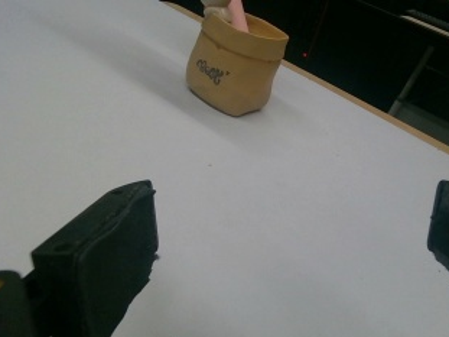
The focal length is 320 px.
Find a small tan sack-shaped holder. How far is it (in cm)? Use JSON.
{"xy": [236, 57], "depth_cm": 26.5}
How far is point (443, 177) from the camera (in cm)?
33.5
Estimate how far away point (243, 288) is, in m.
0.16
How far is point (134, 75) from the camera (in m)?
0.30
